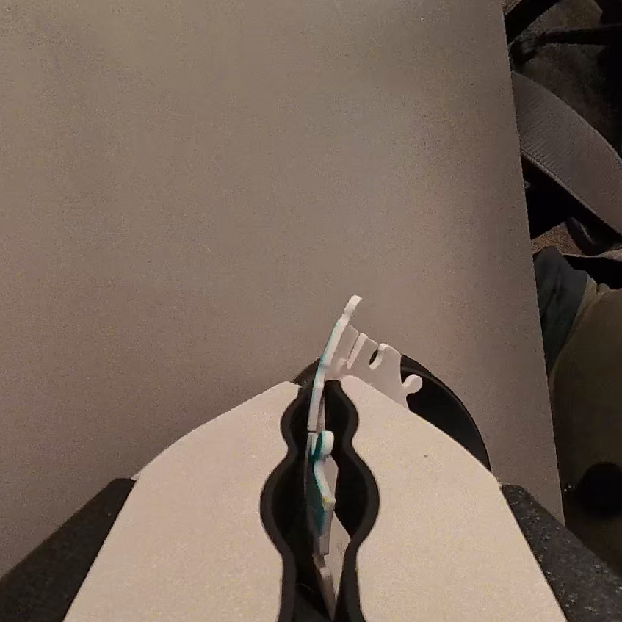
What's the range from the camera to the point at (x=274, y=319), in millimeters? It's roughly 181 millimeters from the lens.
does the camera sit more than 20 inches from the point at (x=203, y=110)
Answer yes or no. No
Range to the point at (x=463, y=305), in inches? Somewhere near 9.2 inches.
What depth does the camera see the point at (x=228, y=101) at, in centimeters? About 20.0 centimeters from the camera.
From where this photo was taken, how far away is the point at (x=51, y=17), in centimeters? Looks like 17.4 centimeters.
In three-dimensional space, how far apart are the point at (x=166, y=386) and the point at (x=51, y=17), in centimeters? 10.1 centimeters or so.
